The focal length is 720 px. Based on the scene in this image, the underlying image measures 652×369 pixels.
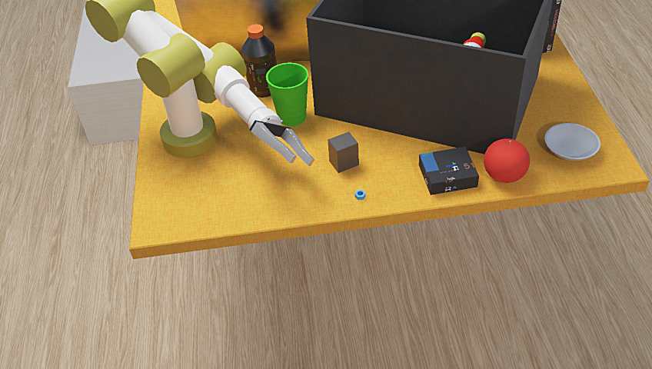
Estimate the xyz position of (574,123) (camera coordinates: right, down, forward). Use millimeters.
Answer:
(466, -115, 1344)

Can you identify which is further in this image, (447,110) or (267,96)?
(267,96)

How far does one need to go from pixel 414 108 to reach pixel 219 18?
1.501 feet

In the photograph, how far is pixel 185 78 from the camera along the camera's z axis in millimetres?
1234

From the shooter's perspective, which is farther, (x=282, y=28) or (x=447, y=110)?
(x=282, y=28)

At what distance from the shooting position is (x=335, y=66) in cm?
129.7

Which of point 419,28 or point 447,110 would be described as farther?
point 419,28

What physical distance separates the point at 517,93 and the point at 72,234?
5.774 feet

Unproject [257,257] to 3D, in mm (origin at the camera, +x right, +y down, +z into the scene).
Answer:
(-221, 236, 2332)

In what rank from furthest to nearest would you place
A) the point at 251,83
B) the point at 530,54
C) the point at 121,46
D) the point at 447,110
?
1. the point at 121,46
2. the point at 251,83
3. the point at 447,110
4. the point at 530,54

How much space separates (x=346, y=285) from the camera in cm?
223.3

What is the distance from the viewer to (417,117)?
130.2cm

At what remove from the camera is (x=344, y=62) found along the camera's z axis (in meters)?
1.28

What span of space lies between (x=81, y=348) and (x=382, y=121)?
1293 millimetres

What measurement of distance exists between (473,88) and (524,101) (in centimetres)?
14.6

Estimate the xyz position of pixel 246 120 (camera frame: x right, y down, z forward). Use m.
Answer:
(-0.138, -0.111, 1.240)

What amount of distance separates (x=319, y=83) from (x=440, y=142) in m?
0.25

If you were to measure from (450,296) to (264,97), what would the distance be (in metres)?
1.03

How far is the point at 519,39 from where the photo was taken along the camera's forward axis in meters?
1.40

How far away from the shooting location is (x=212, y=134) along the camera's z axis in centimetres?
133.8

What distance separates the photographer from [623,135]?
2.63m

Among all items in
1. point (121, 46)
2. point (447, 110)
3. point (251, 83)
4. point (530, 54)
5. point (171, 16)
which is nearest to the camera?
point (530, 54)

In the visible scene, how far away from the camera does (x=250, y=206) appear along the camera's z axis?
4.075 ft
